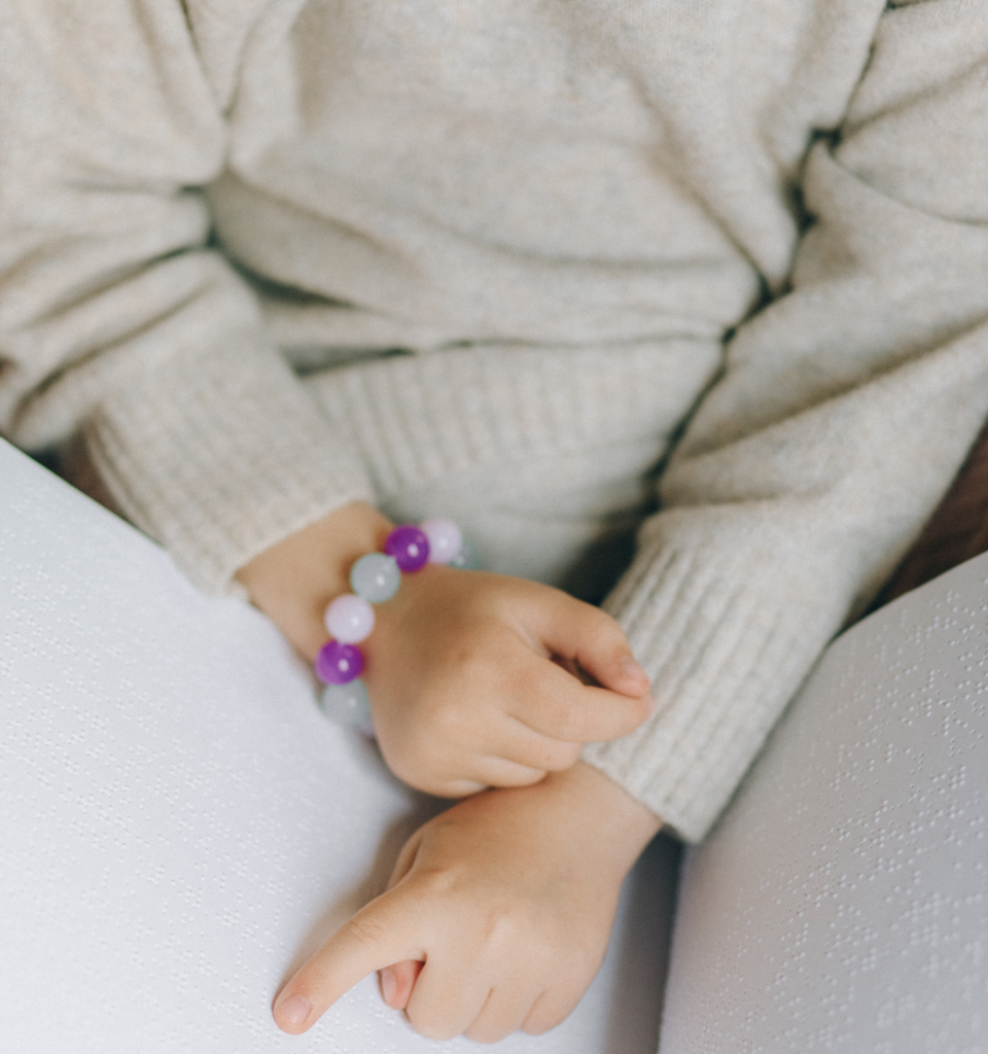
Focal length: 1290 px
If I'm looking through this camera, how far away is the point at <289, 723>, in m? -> 0.303 meters.
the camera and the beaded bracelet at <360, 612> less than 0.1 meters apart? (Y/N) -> N.
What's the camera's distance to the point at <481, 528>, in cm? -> 36.0 centimeters.
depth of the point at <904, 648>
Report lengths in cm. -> 27.6 centimeters.
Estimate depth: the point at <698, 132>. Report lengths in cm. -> 31.0 centimeters.
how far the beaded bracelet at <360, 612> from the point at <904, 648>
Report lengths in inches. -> 4.9 inches.
